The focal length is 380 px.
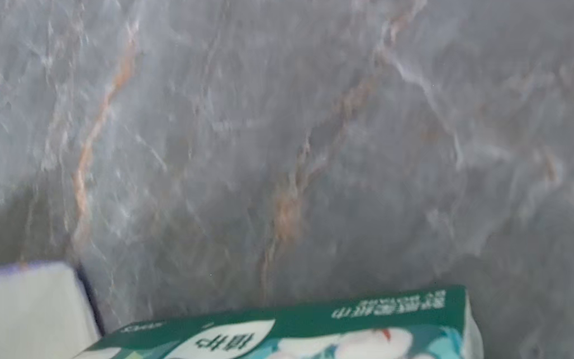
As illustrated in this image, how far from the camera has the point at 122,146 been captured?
17.7cm

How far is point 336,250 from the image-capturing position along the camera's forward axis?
12.8cm

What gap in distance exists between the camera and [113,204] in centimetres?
18.1

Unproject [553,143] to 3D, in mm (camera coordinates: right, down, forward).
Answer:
(73, -9, 96)

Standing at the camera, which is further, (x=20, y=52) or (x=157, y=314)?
(x=20, y=52)

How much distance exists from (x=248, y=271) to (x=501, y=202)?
9.1 centimetres

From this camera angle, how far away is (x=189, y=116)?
15.7cm

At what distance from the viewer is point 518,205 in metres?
0.10

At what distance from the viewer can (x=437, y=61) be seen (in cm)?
11.0

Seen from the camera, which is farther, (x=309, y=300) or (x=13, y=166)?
(x=13, y=166)

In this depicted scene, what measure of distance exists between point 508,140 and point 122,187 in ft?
0.52

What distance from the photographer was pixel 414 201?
0.376 feet

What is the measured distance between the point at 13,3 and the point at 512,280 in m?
0.26

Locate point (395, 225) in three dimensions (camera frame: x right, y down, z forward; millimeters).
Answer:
(35, 14, 118)

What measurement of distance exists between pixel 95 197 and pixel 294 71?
11.6 cm

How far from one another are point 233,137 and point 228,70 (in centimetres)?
2.4

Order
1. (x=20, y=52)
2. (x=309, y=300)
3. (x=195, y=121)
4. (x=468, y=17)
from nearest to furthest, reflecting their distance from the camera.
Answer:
(x=468, y=17) → (x=309, y=300) → (x=195, y=121) → (x=20, y=52)

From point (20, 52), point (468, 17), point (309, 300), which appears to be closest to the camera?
point (468, 17)

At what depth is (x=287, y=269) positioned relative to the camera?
0.14m

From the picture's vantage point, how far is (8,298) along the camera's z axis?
16.5 centimetres

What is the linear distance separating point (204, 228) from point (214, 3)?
0.272 ft

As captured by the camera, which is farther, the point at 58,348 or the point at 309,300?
the point at 58,348

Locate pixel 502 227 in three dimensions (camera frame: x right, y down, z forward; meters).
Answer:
(0.062, 0.013, 0.103)
